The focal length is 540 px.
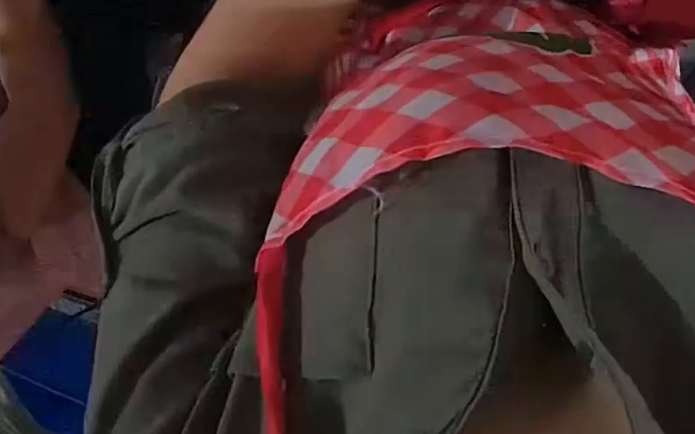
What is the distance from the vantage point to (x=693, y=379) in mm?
135

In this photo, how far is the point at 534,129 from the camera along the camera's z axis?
0.531ft

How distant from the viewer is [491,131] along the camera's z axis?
16.0 cm

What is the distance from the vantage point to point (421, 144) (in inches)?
6.47

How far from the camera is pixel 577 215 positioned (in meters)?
0.170

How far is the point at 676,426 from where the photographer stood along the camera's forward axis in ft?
0.430
